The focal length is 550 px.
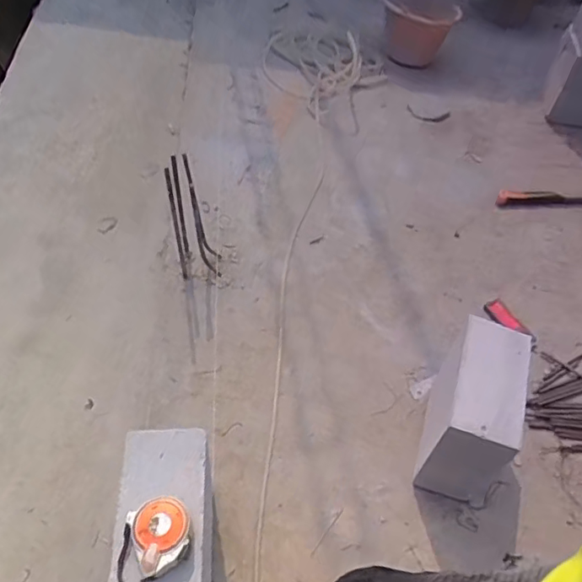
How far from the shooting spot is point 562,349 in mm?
1057

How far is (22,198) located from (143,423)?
741 millimetres

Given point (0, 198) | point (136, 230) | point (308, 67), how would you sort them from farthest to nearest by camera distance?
point (308, 67)
point (0, 198)
point (136, 230)

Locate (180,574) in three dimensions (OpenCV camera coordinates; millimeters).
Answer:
(-119, 308, 584)

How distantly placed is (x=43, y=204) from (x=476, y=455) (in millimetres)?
1149

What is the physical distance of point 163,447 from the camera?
26.92 inches

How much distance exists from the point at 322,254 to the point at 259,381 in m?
0.367

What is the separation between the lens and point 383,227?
1265mm

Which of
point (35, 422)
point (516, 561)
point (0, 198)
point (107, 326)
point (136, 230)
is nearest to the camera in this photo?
point (516, 561)

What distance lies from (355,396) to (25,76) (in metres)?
1.436

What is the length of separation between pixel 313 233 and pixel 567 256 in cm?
58.3

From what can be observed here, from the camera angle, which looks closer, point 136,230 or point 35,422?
point 35,422

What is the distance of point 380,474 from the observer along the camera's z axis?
0.887 m

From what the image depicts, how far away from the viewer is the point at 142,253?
3.959 feet

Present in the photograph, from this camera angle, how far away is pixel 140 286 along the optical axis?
113.8cm

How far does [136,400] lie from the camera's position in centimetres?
97.5

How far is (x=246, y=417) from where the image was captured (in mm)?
932

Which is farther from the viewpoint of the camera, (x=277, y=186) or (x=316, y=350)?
(x=277, y=186)

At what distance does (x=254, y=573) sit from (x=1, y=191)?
43.82 inches

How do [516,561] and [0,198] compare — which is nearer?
[516,561]

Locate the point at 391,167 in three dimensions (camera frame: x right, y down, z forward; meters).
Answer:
(0.259, -0.314, 1.403)

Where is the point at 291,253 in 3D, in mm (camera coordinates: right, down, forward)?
(2, -82, 1222)

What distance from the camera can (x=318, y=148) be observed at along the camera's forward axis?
1492 millimetres
